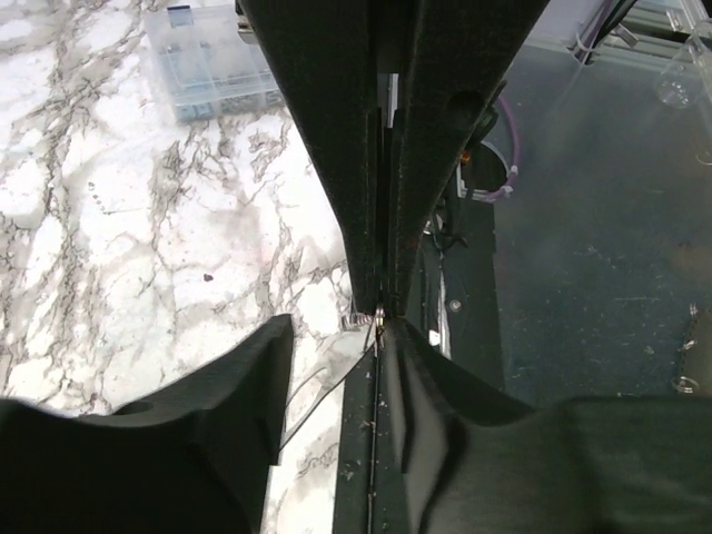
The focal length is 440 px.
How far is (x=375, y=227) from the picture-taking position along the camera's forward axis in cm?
11.8

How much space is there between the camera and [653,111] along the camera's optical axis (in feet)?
2.10

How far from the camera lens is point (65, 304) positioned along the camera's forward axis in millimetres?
383

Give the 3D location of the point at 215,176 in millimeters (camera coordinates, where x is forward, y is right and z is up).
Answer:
(467, -155, 103)

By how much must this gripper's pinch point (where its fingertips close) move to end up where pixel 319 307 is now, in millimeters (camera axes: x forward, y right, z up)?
(275, -32, -15)

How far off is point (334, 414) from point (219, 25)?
0.49 meters

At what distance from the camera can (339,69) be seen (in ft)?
0.26

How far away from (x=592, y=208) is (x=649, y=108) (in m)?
0.24

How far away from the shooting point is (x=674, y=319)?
488 millimetres

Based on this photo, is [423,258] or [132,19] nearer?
[423,258]

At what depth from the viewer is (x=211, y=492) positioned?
0.07 meters

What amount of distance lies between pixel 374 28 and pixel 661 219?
612 millimetres

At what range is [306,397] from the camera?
386 millimetres

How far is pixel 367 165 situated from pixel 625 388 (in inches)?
18.03

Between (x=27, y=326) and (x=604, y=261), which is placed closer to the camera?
(x=27, y=326)

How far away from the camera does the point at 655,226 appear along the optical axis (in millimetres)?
543

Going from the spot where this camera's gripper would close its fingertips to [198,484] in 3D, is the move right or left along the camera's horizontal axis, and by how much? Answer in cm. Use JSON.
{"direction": "left", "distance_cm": 1.7}

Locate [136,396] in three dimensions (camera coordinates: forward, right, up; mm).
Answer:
(362, -187, -104)

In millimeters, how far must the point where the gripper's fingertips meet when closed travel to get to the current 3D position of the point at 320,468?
260

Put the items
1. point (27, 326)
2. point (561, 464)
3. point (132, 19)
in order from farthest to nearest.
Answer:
point (132, 19), point (27, 326), point (561, 464)

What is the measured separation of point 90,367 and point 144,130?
26.2 cm

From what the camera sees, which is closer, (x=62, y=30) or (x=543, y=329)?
(x=543, y=329)

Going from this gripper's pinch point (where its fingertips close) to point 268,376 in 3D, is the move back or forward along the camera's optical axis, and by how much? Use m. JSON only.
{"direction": "back", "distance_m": 0.044}

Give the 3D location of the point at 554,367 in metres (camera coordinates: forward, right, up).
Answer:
(0.438, 0.197, -0.096)

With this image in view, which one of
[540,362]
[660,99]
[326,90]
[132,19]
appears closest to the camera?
[326,90]

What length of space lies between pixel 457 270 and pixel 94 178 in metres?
0.39

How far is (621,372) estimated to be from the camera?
448 mm
